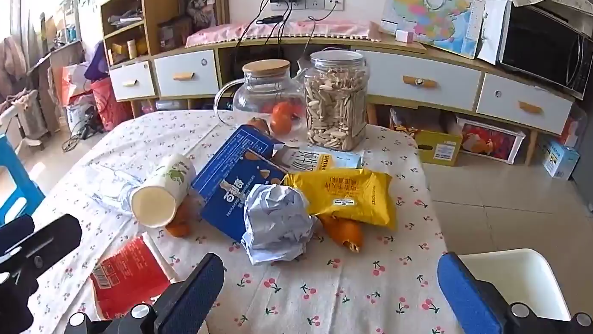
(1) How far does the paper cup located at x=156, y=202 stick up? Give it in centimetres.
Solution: approximately 7.3 cm
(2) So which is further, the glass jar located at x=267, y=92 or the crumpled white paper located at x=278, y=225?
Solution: the glass jar
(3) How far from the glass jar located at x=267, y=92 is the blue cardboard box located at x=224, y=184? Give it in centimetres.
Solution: approximately 20.7 cm
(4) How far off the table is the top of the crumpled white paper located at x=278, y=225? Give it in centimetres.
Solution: approximately 7.8 cm
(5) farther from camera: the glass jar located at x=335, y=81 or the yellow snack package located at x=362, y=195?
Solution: the glass jar
